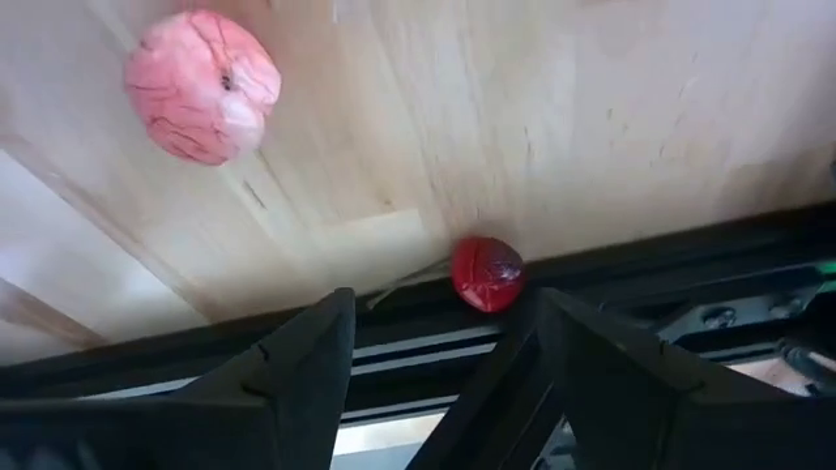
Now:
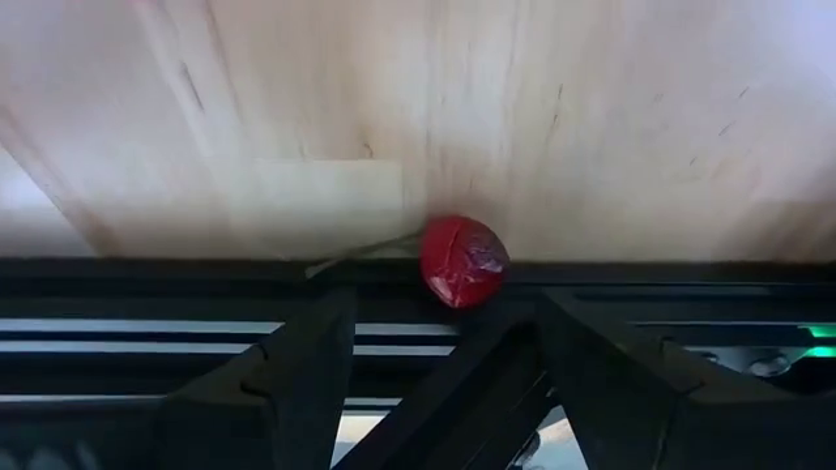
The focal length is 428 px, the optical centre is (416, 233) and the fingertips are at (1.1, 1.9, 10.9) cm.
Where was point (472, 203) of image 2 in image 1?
[483, 224]
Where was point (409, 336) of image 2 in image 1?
[460, 340]
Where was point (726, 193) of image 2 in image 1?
[703, 168]
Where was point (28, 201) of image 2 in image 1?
[158, 293]
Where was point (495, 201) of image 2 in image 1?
[501, 218]
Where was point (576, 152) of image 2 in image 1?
[556, 166]
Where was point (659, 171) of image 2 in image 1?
[635, 164]
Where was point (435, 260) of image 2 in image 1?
[462, 277]
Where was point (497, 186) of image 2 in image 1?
[499, 207]
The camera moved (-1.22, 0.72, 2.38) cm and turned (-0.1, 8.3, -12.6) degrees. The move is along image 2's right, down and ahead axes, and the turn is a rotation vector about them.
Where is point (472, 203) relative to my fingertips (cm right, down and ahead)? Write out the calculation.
Match in image 1: (483, 224)
Lens distortion: small
Without the rotation = (483, 224) rotated by (0.1, -8.3, 12.6) degrees = (421, 231)
Disparity in x = 421 - 472 = -51 px
Pixels from centre = 421 - 416 = 5 px
Depth = (focal length * move right - pixels from centre * move ahead) / disparity = (428 * (-1.22) - 5 * 2.38) / (-51) = (-522.16 - 11.9) / (-51) = -534.06 / (-51) = 10.5 cm
Right of the camera = (x - centre x) * depth / focal length = (472 - 416) * 10.5 / 428 = 1.4 cm
Down from the camera = (y - centre y) * depth / focal length = (203 - 233) * 10.5 / 428 = -0.7 cm
Offset = (right, down, depth) - fingertips = (1.4, -0.7, 10.5) - (1.1, 1.9, 10.9) = (0.3, -2.6, -0.4) cm
Is that point where the fingertips would close? no
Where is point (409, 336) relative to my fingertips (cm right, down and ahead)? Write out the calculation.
Match in image 1: (460, 340)
Lens distortion: small
Without the rotation = (460, 340) rotated by (0.1, -8.3, 12.6) degrees = (374, 339)
Disparity in x = 374 - 409 = -35 px
Pixels from centre = 374 - 416 = -42 px
Depth = (focal length * move right - pixels from centre * move ahead) / disparity = (428 * (-1.22) - (-42) * 2.38) / (-35) = (-522.16 - (-99.96)) / (-35) = -422.2 / (-35) = 12.1 cm
Right of the camera = (x - centre x) * depth / focal length = (409 - 416) * 12.1 / 428 = -0.2 cm
Down from the camera = (y - centre y) * depth / focal length = (336 - 233) * 12.1 / 428 = 2.9 cm
Offset = (right, down, depth) - fingertips = (-0.2, 2.9, 12.1) - (1.1, 1.9, 10.9) = (-1.3, 1.0, 1.2) cm
Is that point where the fingertips would close? maybe
